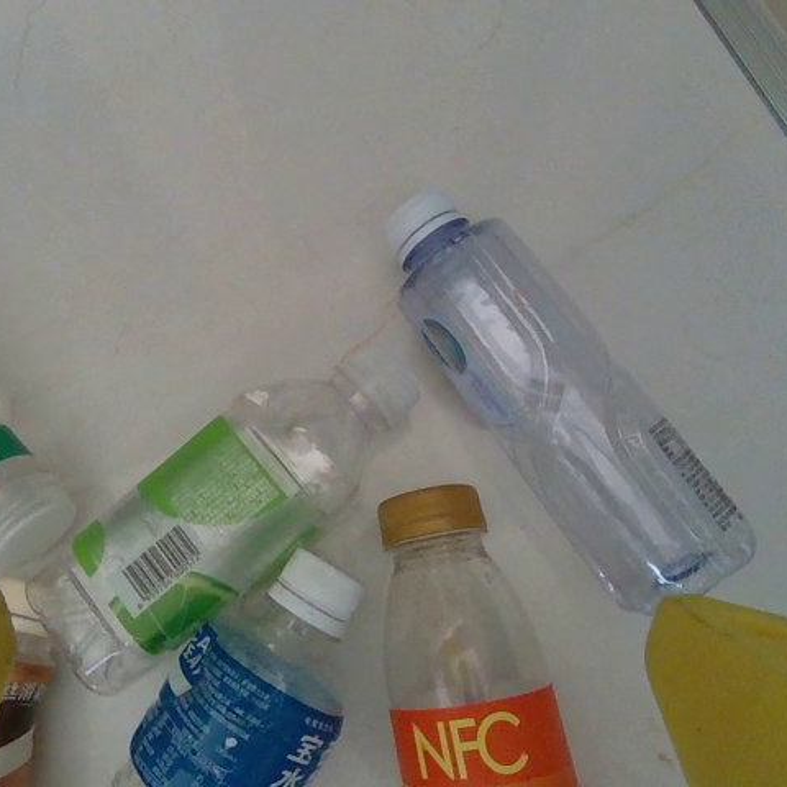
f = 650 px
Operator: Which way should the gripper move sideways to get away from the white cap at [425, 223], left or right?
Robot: Left
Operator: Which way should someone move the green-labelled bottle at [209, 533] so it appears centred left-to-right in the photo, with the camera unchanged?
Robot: Right
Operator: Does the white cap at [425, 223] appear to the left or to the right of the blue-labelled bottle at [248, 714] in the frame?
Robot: Right
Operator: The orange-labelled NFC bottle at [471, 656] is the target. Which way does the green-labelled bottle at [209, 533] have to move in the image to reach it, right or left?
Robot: Right
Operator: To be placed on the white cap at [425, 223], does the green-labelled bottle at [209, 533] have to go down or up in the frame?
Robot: Up
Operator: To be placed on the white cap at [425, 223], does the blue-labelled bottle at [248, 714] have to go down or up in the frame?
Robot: Up
